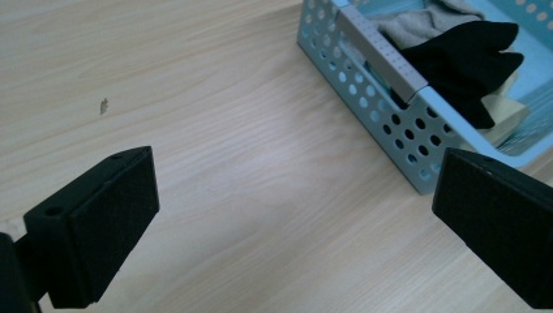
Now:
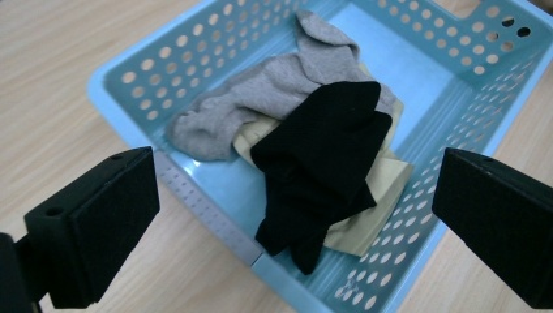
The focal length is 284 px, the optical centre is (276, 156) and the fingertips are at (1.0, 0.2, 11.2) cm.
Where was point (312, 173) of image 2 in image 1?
[458, 64]
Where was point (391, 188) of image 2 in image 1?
[508, 120]
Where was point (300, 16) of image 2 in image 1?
out of view
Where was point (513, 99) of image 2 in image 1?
out of view
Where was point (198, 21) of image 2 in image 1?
out of view
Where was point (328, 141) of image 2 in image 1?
[471, 49]
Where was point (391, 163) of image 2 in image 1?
[510, 102]
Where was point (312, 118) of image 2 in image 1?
[457, 35]
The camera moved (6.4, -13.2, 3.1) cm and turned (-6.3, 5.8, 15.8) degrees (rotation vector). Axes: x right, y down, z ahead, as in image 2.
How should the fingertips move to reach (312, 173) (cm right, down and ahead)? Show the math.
Match in image 1: (458, 64)
Lens distortion: small
With the camera's turn undone = (458, 64) rotated by (6.3, -5.8, -15.8) degrees = (393, -9)
Shift in y = -9 − 173 = -182 px
Pixels from centre = -9 − 156 = -165 px
Depth = (focal length × move down − pixels from centre × move ahead) ÷ shift = (284 × (-13.2) − (-165) × 3.1) ÷ (-182) = (-3748.8 − (-511.5)) ÷ (-182) = -3237.3 ÷ (-182) = 17.8 cm
Right of the camera = (x − centre x) × depth ÷ focal length = (312 − 276) × 17.8 ÷ 284 = 2.3 cm
Down from the camera = (y − centre y) × depth ÷ focal length = (173 − 156) × 17.8 ÷ 284 = 1.1 cm
From the fingertips = (right, down, depth) − fingertips = (2.3, 1.1, 17.8) − (1.0, 0.2, 11.2) = (1.3, 0.9, 6.6) cm
Would the fingertips close on that exact spot? no
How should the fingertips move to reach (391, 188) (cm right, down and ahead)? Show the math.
Match in image 1: (508, 120)
Lens distortion: small
With the camera's turn undone = (508, 120) rotated by (6.3, -5.8, -15.8) degrees = (449, 36)
Shift in y = 36 − 188 = -152 px
Pixels from centre = 36 − 156 = -120 px
Depth = (focal length × move down − pixels from centre × move ahead) ÷ shift = (284 × (-13.2) − (-120) × 3.1) ÷ (-152) = (-3748.8 − (-372)) ÷ (-152) = -3376.8 ÷ (-152) = 22.2 cm
Right of the camera = (x − centre x) × depth ÷ focal length = (391 − 276) × 22.2 ÷ 284 = 9.0 cm
Down from the camera = (y − centre y) × depth ÷ focal length = (188 − 156) × 22.2 ÷ 284 = 2.5 cm
From the fingertips = (right, down, depth) − fingertips = (9.0, 2.5, 22.2) − (1.0, 0.2, 11.2) = (8.0, 2.3, 11.0) cm
Would the fingertips close on that exact spot? no
